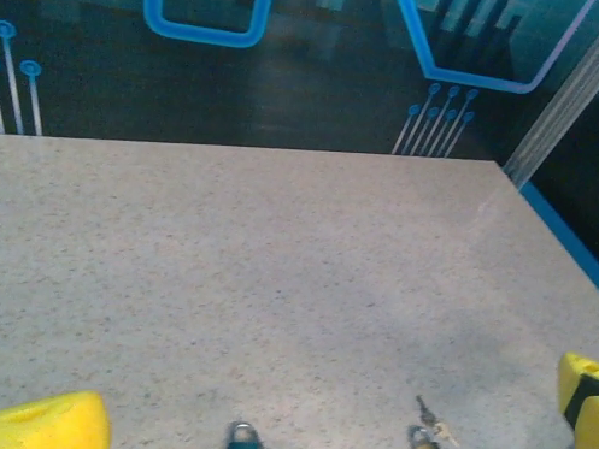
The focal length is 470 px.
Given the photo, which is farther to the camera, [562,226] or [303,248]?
[562,226]

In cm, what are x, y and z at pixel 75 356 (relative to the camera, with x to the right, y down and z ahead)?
(-18.9, 11.2, 40.3)

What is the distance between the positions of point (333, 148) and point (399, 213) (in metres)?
0.15

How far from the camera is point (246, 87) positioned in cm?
61.7

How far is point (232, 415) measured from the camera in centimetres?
40.1

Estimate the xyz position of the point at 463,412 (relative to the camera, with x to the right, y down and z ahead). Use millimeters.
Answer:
(168, 193, 461)

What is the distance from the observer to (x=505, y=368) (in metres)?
0.52

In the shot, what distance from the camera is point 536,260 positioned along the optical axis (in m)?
0.68

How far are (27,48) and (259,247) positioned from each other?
318mm

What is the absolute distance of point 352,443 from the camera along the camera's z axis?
0.41 meters

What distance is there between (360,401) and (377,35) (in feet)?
1.49

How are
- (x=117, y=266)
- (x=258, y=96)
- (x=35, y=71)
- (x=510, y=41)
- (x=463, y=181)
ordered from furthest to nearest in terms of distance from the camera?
1. (x=463, y=181)
2. (x=510, y=41)
3. (x=258, y=96)
4. (x=35, y=71)
5. (x=117, y=266)

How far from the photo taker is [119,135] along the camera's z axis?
615 millimetres

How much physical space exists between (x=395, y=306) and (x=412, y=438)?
156 mm

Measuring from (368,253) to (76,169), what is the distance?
0.36m

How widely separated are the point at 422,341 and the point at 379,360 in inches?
2.57

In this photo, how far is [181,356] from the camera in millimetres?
428

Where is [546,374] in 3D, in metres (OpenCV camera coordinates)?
(0.293, 0.179, 0.526)

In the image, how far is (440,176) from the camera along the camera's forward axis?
0.77 meters

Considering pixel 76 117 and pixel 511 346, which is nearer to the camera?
pixel 511 346

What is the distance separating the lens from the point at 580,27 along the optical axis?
69.7 centimetres

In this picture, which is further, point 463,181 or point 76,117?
point 463,181

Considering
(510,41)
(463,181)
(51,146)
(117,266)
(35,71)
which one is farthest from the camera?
(463,181)
